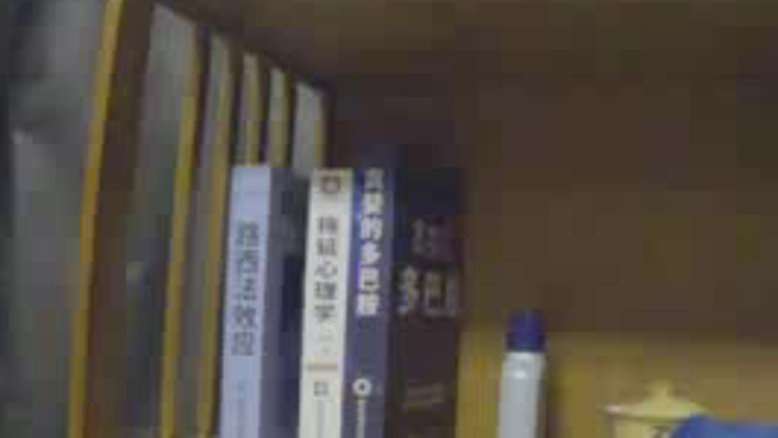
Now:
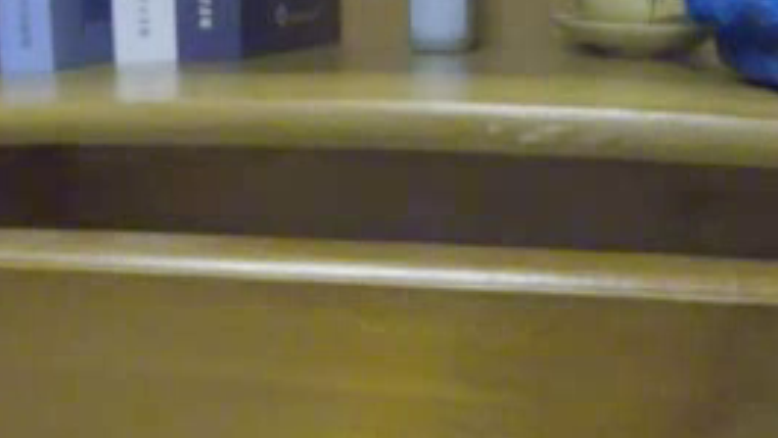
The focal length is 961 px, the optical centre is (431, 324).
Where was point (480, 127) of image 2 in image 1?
out of view
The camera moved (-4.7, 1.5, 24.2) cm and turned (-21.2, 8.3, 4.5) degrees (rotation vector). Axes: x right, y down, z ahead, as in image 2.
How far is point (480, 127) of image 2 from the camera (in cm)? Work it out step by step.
In image 1: out of view, so can't triangulate
Depth: about 23.5 cm
